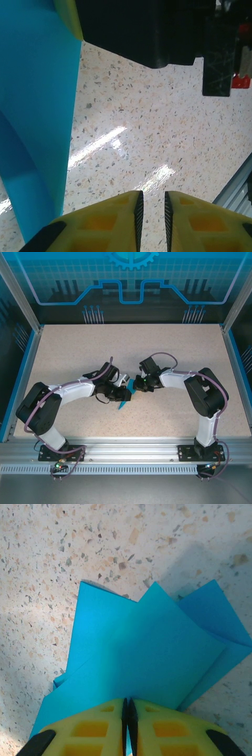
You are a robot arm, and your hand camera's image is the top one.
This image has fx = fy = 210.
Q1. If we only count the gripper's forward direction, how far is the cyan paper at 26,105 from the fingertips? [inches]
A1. 1.2 inches.

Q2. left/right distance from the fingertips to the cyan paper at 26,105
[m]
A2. Left: 0.067 metres.

